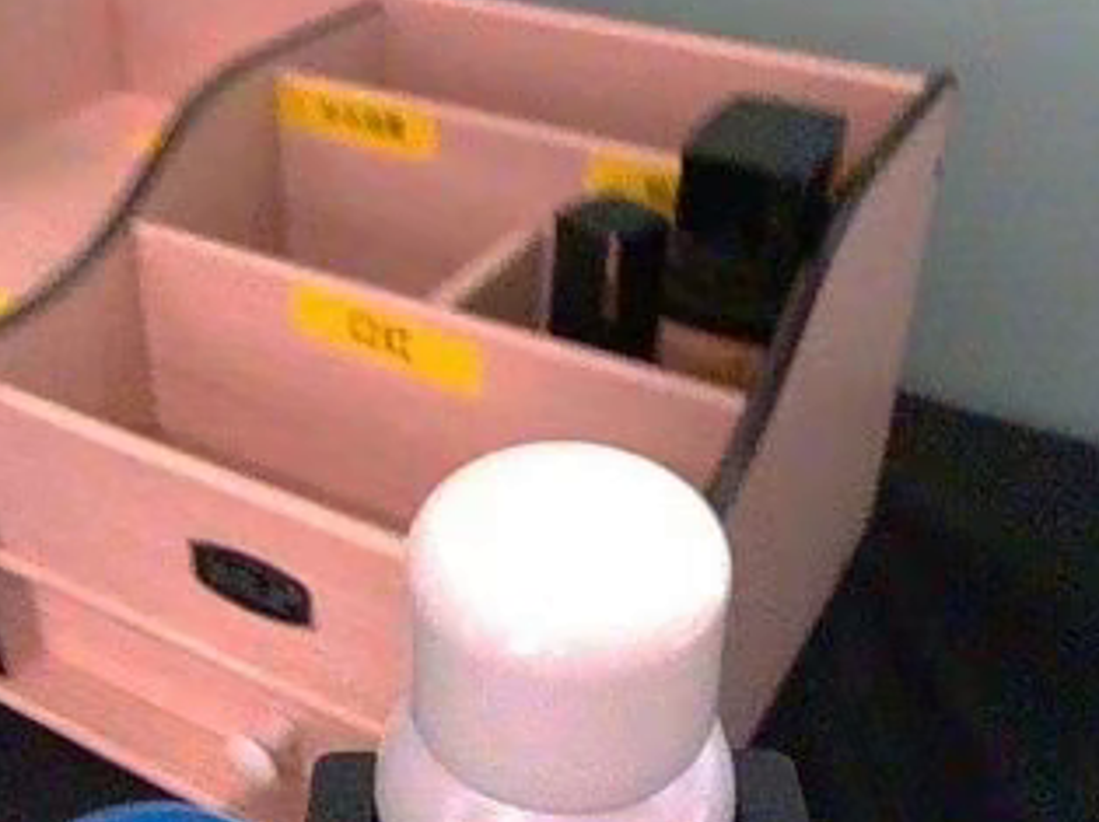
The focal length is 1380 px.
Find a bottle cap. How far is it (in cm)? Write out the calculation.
Location: (572, 564)
Endpoints: (570, 442), (570, 809)
Size in the image = 809 - 442 = 367 px
Actual size ~ 3.7 cm
Distance = focal length * actual size / size in the image = 1380 * 3.7 / 367 = 13.9 cm
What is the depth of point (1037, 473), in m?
0.425
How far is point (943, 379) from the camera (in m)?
0.474
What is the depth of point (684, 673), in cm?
13.4
